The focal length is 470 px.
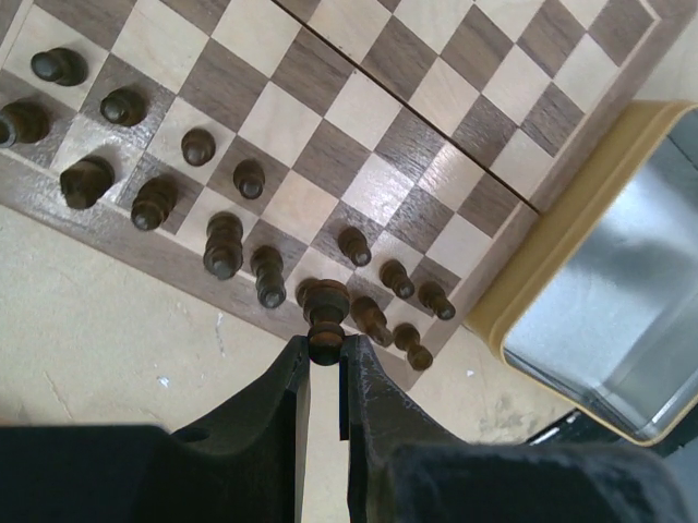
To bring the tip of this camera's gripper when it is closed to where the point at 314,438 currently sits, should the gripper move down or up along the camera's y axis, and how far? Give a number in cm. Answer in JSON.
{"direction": "down", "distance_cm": 10.0}

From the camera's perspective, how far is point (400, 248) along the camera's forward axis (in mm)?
266

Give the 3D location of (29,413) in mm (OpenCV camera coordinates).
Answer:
(-189, 90, 278)

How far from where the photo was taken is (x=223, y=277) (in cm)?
19.7

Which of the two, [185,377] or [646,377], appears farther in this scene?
[646,377]

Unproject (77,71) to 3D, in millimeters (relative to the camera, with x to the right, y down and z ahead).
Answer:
(-112, -79, 196)

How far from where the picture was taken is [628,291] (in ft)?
1.14

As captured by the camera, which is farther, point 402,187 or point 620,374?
point 620,374

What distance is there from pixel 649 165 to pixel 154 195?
1.015ft

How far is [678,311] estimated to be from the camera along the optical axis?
1.194ft

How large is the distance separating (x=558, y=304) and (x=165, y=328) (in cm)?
26.8

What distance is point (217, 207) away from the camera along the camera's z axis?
0.771ft

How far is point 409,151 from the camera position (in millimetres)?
247

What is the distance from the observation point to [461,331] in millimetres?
329

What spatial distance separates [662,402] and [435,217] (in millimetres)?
242

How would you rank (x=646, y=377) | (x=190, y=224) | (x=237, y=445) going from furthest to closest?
(x=646, y=377) > (x=190, y=224) > (x=237, y=445)

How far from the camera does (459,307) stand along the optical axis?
0.952 feet

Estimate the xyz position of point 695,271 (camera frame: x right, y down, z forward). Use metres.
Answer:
(0.271, 0.008, 0.358)

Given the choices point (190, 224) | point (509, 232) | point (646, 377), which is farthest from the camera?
point (646, 377)

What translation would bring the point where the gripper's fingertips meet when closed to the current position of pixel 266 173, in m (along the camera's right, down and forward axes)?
(-0.036, -0.070, 0.086)

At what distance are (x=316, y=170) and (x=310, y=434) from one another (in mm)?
193

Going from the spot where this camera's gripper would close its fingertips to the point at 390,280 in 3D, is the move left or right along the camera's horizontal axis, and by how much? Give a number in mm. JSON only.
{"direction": "right", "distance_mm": 28}

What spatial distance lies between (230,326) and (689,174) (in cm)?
32.9

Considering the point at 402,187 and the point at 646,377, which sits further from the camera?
the point at 646,377

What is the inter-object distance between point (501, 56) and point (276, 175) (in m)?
0.13

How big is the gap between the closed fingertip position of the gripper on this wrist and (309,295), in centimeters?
2.1

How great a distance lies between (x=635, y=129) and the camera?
0.846 feet
